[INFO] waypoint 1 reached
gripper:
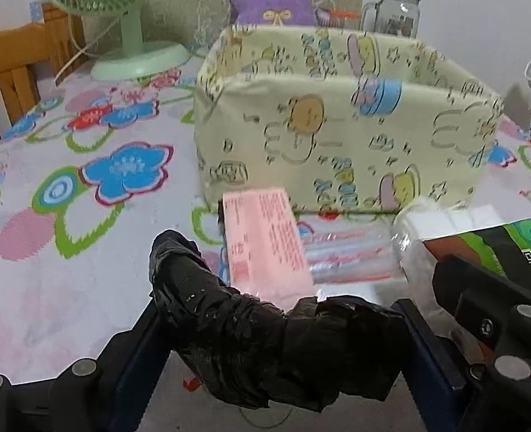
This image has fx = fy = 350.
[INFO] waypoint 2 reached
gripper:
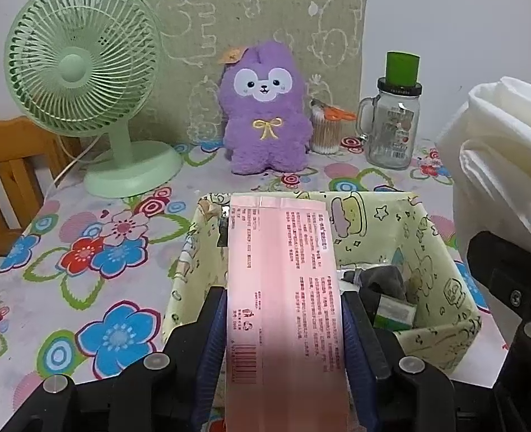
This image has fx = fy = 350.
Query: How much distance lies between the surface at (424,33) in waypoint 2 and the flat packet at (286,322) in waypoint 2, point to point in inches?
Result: 25.2
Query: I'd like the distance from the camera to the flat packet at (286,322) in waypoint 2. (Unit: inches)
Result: 4.2
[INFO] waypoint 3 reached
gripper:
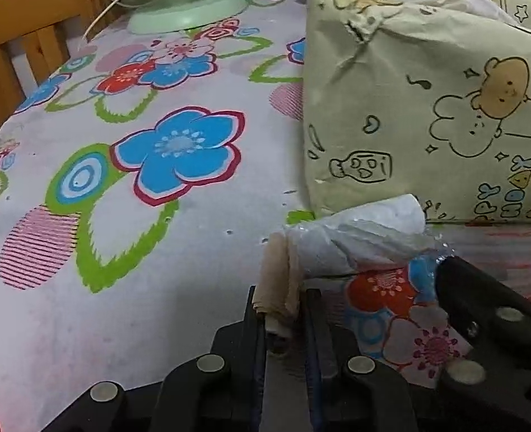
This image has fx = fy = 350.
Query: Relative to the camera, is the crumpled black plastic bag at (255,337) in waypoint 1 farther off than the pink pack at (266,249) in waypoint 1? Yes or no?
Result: no
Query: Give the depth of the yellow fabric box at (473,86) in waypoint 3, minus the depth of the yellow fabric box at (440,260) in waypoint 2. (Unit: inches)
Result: -5.5
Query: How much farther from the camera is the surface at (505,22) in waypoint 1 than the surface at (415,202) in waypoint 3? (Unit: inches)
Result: 17.6
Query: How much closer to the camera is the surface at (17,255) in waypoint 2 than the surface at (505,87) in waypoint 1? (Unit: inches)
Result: 12.1
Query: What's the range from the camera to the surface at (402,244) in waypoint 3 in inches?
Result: 4.8
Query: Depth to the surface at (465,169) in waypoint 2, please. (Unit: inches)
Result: 3.5
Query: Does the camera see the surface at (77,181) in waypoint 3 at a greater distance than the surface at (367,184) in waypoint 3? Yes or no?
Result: yes
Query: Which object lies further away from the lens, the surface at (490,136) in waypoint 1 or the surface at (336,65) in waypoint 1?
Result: surface at (336,65) in waypoint 1
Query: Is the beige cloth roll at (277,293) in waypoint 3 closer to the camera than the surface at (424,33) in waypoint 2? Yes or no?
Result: yes
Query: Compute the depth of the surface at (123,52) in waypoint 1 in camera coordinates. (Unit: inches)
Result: 19.3
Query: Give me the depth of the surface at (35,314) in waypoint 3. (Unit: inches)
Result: 5.2
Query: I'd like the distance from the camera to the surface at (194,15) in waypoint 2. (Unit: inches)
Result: 20.0
